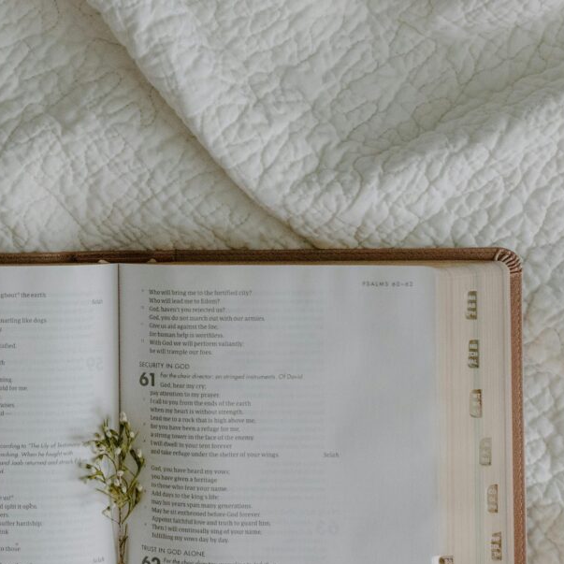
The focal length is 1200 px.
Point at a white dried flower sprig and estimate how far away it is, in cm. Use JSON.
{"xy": [116, 469], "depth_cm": 50.0}
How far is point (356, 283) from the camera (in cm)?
49.7
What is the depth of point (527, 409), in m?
0.512
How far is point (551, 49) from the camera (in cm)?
51.9
